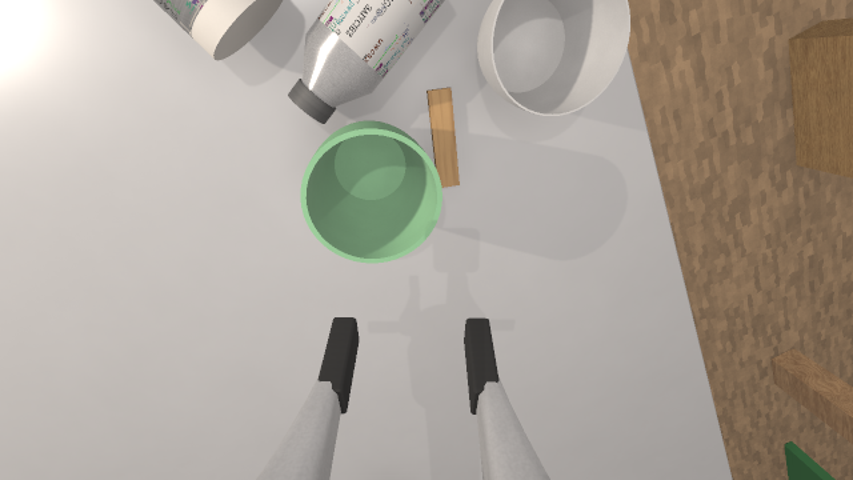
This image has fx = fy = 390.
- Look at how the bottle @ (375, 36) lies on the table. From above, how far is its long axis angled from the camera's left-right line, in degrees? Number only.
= 48
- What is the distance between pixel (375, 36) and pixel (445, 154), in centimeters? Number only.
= 10.8
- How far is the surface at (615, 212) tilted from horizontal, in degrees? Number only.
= 0
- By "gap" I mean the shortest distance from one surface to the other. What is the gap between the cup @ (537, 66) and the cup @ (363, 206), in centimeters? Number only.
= 6.2
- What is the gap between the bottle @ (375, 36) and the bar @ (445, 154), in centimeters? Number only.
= 3.5
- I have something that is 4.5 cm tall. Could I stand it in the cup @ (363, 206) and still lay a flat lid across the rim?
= Yes.
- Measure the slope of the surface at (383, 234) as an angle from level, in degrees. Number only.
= 86
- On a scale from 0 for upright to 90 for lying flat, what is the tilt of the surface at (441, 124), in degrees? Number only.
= 90
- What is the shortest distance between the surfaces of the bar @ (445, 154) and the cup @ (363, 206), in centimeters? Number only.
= 2.0
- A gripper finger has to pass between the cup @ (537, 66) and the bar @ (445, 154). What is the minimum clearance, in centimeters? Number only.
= 2.5
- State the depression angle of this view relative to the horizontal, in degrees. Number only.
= 65
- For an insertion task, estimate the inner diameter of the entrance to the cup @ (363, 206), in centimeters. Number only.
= 7.8
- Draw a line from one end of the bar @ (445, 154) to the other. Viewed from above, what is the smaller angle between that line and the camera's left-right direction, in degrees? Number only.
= 83
